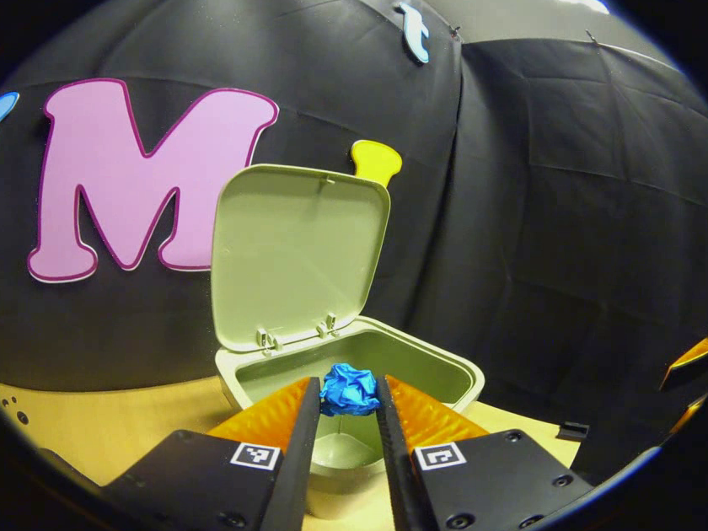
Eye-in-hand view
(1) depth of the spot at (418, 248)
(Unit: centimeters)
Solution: It's about 79.6 cm away.
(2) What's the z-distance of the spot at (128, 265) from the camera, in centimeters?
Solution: It's roughly 27.4 cm from the lens.
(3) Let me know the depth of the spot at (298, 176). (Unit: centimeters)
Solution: 22.5 cm from the camera.
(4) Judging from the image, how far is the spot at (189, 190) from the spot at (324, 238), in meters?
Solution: ~0.211 m
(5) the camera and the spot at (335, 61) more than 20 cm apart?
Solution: Yes.
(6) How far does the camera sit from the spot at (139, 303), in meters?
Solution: Depth: 0.301 m.
